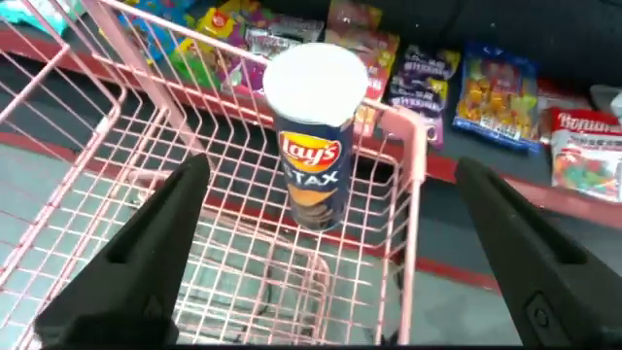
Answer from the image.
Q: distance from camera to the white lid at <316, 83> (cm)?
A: 21 centimeters.
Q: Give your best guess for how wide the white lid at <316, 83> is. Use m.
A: 0.07 meters.
